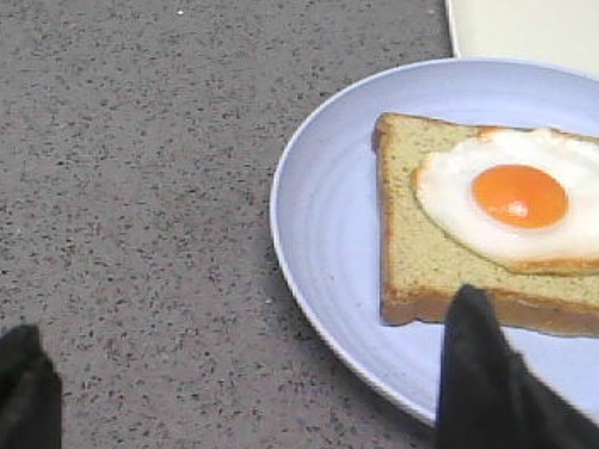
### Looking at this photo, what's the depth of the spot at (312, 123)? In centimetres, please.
39.6 centimetres, roughly.

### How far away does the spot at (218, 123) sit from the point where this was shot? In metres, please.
Close to 0.437 metres.

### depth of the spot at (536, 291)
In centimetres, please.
34.5 centimetres.

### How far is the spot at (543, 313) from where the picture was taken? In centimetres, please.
I'd estimate 34.6 centimetres.

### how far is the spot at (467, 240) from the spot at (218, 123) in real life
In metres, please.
Somewhere around 0.153 metres.

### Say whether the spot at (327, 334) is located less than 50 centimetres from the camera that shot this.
yes

